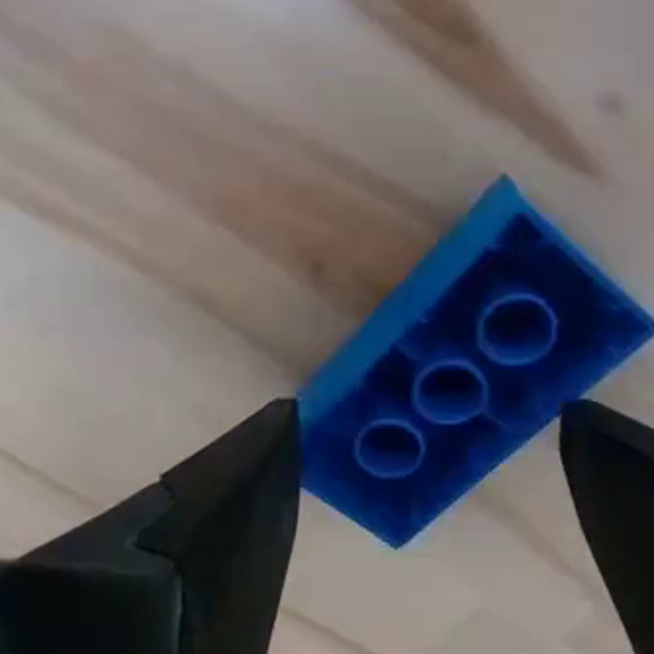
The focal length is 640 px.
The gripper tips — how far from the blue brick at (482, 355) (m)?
0.014 metres
